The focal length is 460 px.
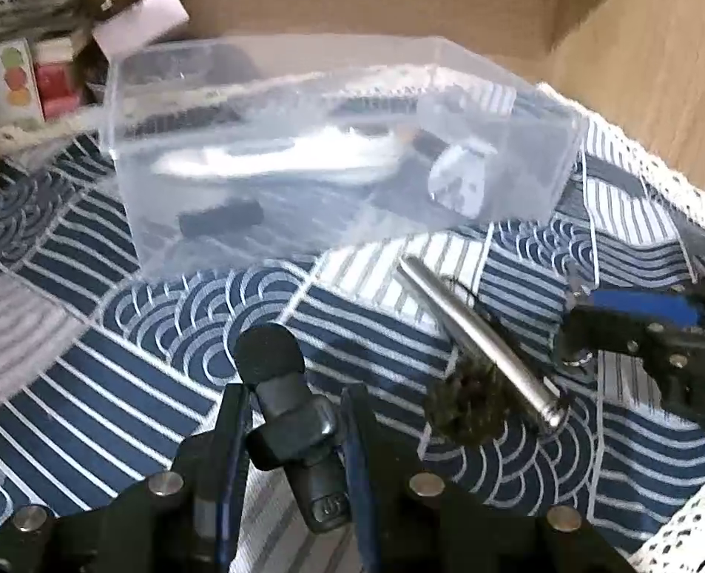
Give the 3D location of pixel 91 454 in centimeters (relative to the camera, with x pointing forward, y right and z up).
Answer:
(13.3, -9.0, -6.0)

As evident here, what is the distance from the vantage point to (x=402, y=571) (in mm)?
65

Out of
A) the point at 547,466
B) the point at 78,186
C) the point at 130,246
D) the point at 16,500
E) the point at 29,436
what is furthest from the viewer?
the point at 78,186

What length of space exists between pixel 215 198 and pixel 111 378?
0.278ft

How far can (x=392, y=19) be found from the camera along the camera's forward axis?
16.25 inches

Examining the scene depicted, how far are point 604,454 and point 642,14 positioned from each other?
1.432 ft

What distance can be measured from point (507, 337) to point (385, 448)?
126mm

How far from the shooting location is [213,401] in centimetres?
16.1

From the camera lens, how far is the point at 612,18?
37.5cm

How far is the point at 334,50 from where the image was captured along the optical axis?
31.1 cm

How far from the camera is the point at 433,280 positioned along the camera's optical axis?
0.679 feet

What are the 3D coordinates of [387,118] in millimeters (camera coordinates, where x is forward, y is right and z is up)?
(185, 16, 71)

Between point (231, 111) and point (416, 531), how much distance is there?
0.331m

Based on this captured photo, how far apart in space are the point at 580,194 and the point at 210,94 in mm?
298

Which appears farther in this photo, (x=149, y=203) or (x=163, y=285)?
(x=163, y=285)

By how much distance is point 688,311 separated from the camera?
0.168m

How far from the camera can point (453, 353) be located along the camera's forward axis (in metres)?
0.194

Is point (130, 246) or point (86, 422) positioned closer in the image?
point (86, 422)

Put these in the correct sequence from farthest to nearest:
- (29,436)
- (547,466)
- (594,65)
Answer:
(594,65) > (547,466) > (29,436)

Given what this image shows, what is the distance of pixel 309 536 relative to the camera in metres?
0.129

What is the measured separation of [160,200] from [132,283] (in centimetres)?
4.9

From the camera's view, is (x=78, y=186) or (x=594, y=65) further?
(x=594, y=65)

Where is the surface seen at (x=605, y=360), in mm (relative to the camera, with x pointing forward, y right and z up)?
(201, 127, -36)
